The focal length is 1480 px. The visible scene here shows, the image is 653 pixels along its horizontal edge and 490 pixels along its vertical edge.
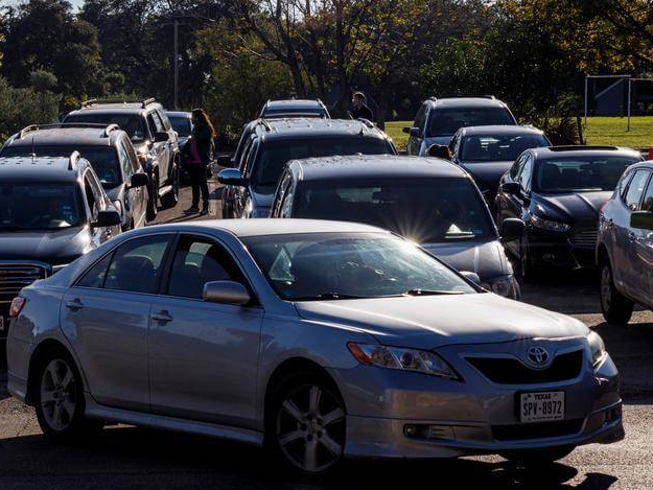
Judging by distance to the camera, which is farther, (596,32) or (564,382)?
(596,32)

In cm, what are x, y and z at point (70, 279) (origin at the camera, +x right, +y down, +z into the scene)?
(-170, 23, 985)

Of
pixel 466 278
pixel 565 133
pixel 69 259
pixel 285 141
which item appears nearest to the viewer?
pixel 466 278

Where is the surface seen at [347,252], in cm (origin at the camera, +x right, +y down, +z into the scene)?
(13, 4, 904)

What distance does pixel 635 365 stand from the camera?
42.1 feet

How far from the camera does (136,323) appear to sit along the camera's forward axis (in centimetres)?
907

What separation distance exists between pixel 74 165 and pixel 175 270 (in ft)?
23.6

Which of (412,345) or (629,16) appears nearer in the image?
(412,345)

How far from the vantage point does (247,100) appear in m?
52.3

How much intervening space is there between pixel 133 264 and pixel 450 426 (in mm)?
2760

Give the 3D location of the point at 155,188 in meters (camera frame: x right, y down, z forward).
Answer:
(-3.11, -1.03, 26.94)

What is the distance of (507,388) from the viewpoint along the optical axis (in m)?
7.62

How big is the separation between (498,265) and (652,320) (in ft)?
13.5

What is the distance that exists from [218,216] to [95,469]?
18543 mm

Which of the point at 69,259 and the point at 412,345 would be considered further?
the point at 69,259

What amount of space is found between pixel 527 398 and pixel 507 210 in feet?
43.1

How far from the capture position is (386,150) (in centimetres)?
1756

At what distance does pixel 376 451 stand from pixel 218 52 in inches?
1860

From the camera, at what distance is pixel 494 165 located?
24249mm

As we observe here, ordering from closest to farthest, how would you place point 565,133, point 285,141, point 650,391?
1. point 650,391
2. point 285,141
3. point 565,133

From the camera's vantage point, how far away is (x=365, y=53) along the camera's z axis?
48.0 meters

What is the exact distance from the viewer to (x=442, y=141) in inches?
1109

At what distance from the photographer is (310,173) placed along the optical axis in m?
13.6
